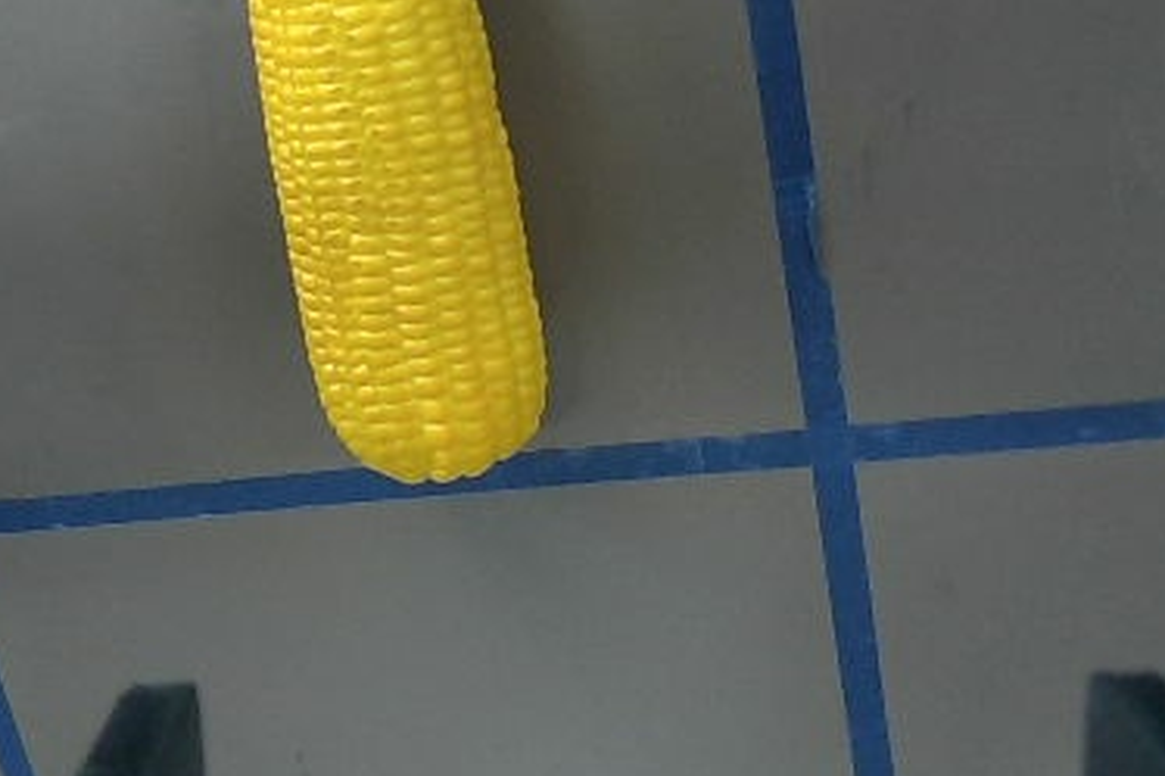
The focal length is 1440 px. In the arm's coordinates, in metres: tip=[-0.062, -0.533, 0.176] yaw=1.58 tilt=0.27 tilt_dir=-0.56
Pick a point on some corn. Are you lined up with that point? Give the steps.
Corn: pixel (390, 151)
Going straight down, the gripper lands at: (687, 198)
Error right in the image ≈ -0.057 m
Error up in the image ≈ 0.023 m
Image right, in the arm's axes = (cos(yaw), sin(yaw)) = (cos(1.58), sin(1.58)) = (-0.009, 1.000)
Image up, in the arm's axes = (-sin(yaw), cos(yaw)) = (-1.000, -0.009)
Move = error right * image right + error up * image up = -0.057 * (-0.009, 1.000) + 0.023 * (-1.000, -0.009) = (-0.022, -0.057) m
Target = tip + move = (-0.062, -0.533) + (-0.022, -0.057) = (-0.084, -0.590) m
Distance to move = sqrt((-0.022)^2 + (-0.057)^2) = 0.061 m
Lined up (within 0.02 m)? 0.061 >= 0.02, so no
